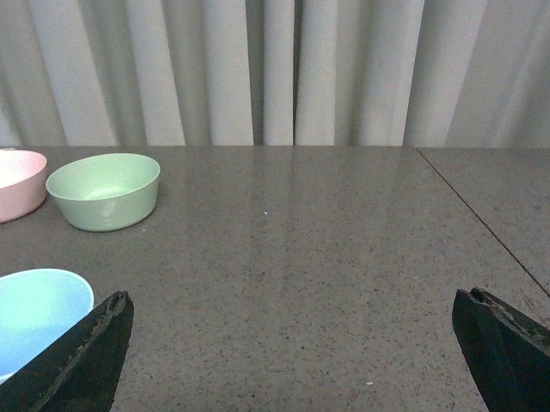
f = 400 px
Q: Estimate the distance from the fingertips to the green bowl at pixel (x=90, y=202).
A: Roughly 32.5 centimeters
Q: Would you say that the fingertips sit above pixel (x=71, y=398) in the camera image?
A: Yes
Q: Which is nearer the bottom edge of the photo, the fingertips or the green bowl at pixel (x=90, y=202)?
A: The fingertips
